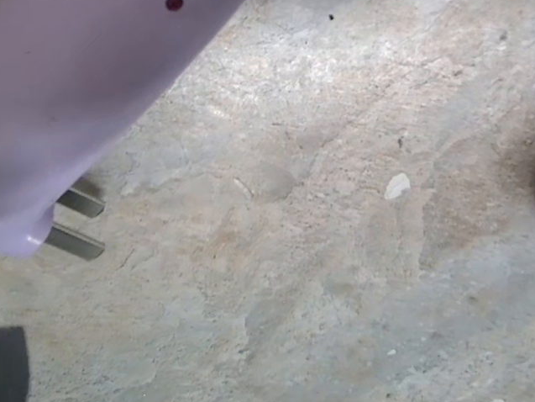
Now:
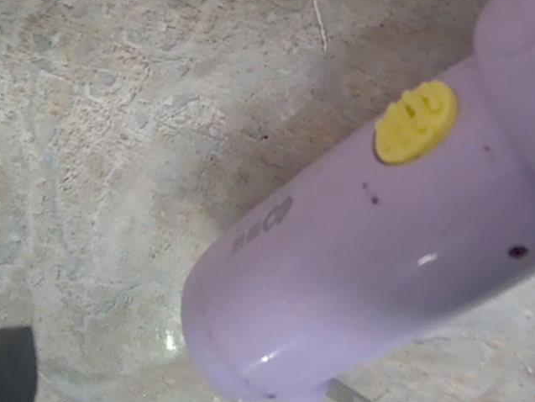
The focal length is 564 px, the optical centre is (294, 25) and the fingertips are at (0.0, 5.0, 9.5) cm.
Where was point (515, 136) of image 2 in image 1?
out of view
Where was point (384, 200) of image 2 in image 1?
out of view
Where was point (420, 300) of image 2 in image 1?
[107, 81]
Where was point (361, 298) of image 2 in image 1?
[53, 93]
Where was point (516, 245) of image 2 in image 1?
out of view
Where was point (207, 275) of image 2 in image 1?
out of view
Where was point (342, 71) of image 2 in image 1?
out of view
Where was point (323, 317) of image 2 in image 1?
[18, 124]
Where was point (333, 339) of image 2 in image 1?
[27, 137]
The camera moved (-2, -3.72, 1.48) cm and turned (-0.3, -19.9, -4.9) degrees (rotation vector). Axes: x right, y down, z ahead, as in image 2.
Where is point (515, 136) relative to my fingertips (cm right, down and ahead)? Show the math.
Same point in image 1: out of view, so can't triangulate
Depth by eye ≈ 8.7 cm
Right of the camera = (x - centre x) * depth / focal length = (515 - 294) * 8.7 / 564 = 3.4 cm
Down from the camera = (y - centre y) * depth / focal length = (136 - 25) * 8.7 / 564 = 1.7 cm
From the fingertips = (right, down, depth) - fingertips = (3.4, 1.7, 8.7) - (0.0, 5.0, 9.5) = (3.4, -3.3, -0.8) cm
If I closed now, would that point be between the fingertips? no
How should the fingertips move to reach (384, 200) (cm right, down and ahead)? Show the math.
Same point in image 1: out of view, so can't triangulate
Depth by eye ≈ 10.0 cm
Right of the camera ≈ 1.6 cm
Down from the camera ≈ 2.9 cm
From the fingertips = (right, down, depth) - fingertips = (1.6, 2.9, 10.0) - (0.0, 5.0, 9.5) = (1.6, -2.1, 0.5) cm
If I closed now, would that point be between the fingertips? maybe
